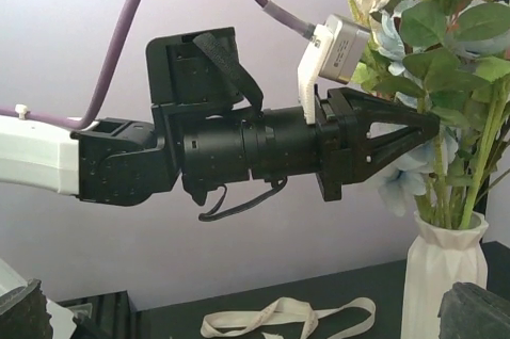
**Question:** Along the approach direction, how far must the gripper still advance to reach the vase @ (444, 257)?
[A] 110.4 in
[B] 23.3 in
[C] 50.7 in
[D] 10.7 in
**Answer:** [D]

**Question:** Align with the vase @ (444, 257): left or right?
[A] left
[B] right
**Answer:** [B]

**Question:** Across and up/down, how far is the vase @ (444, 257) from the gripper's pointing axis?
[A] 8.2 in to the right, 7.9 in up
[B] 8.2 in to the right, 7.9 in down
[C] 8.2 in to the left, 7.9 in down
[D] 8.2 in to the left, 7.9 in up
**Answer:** [B]

